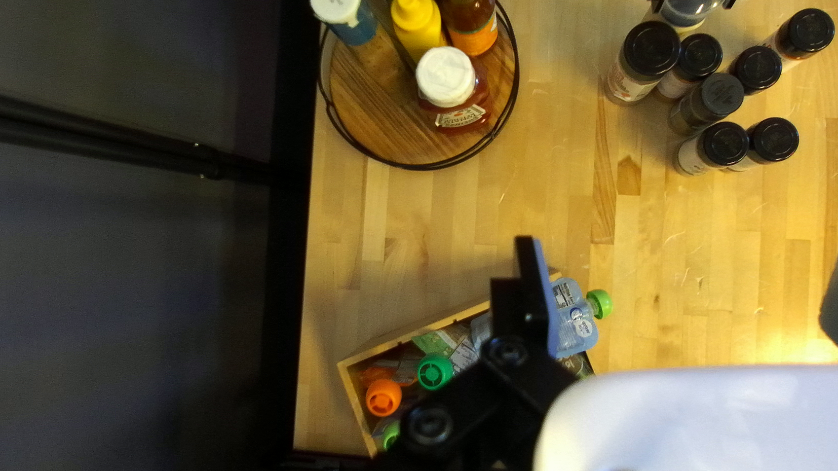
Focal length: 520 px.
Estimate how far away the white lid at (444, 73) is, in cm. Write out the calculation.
Actual size: about 5.4 cm
Edge pixels: (440, 47), (451, 106)
Apparent size = sqrt((451 - 440)^2 + (106 - 47)^2) = 60 px
Depth = focal length * actual size / apparent size = 520 * 5.4 / 60 = 46.8 cm
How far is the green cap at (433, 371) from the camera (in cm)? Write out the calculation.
Actual size: about 3.3 cm
Edge pixels: (421, 384), (446, 358)
Apparent size = sqrt((446 - 421)^2 + (384 - 358)^2) = 36 px
Depth = focal length * actual size / apparent size = 520 * 3.3 / 36 = 47.7 cm
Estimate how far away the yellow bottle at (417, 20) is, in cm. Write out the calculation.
Actual size: about 4.8 cm
Edge pixels: (396, 33), (438, 8)
Apparent size = sqrt((438 - 396)^2 + (33 - 8)^2) = 49 px
Depth = focal length * actual size / apparent size = 520 * 4.8 / 49 = 50.9 cm
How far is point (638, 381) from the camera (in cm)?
7.9
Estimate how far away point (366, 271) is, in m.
0.654
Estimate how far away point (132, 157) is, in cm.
57.2
